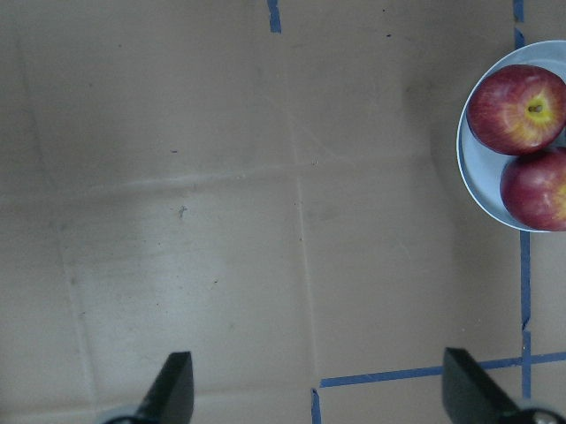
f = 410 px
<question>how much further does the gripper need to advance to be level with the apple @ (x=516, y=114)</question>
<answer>0.197 m</answer>
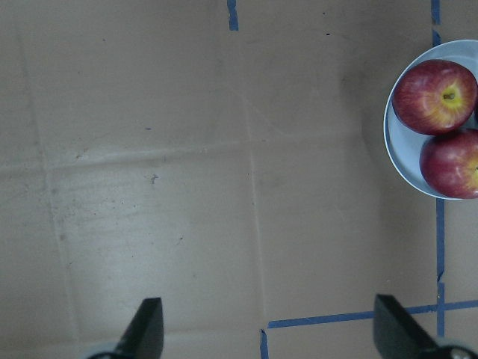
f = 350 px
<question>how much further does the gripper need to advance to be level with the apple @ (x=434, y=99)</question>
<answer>0.202 m</answer>
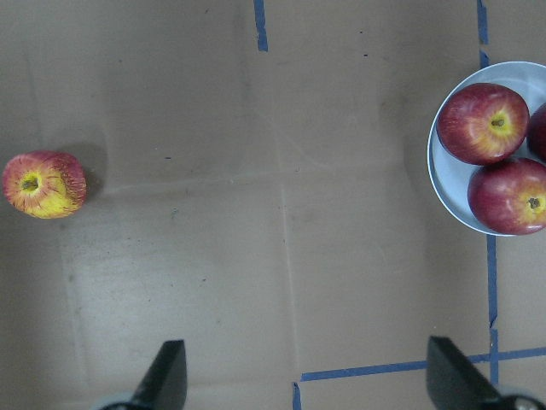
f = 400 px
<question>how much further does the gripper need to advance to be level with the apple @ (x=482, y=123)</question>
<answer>0.218 m</answer>
